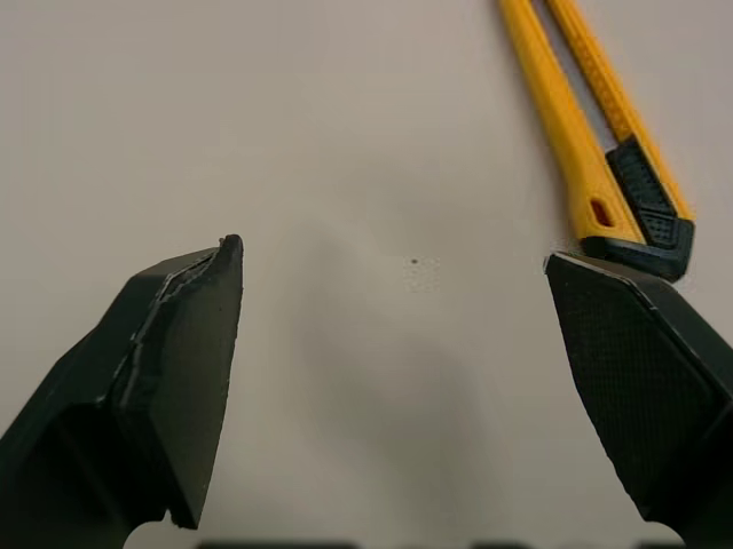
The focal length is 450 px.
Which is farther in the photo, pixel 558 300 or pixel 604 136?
pixel 604 136

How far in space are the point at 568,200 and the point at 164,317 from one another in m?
0.135

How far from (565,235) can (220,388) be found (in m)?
0.117

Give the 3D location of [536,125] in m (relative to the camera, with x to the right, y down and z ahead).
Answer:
(0.063, -0.055, 0.165)

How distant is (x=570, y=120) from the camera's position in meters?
0.158

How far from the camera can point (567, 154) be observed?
15.4cm

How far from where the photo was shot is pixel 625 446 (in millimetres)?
71

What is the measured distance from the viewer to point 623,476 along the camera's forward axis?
0.236 ft

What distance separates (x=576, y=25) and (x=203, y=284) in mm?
181

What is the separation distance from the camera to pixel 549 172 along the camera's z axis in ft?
0.513

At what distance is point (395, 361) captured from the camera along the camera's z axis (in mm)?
128

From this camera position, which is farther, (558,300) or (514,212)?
(514,212)

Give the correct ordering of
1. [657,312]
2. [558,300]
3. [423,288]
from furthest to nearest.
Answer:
[423,288] → [558,300] → [657,312]

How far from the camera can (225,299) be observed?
86mm

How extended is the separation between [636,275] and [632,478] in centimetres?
3.3

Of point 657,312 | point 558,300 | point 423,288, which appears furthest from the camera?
point 423,288

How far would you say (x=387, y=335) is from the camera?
132mm

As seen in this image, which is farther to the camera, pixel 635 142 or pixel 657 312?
pixel 635 142

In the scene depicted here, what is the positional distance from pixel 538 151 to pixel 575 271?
87mm

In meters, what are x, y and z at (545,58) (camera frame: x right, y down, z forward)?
(0.069, -0.082, 0.170)

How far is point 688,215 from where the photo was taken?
140 millimetres

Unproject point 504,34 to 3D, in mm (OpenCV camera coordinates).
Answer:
(57, -98, 183)

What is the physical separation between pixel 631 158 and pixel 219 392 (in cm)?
14.9
